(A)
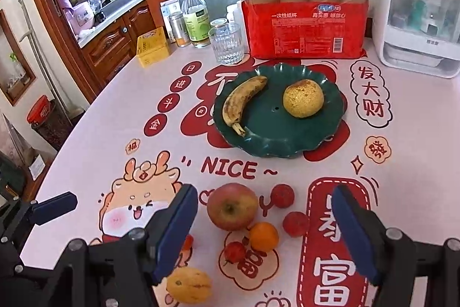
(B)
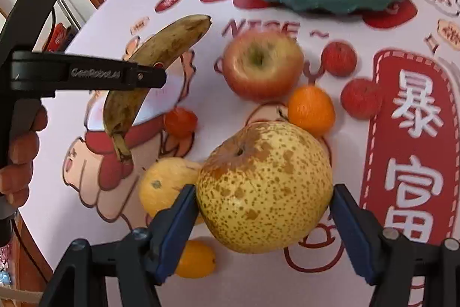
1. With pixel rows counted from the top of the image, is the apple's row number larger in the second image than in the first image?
No
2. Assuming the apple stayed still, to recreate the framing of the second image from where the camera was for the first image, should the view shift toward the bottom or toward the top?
Toward the bottom
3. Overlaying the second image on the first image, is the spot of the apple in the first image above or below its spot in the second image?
Below
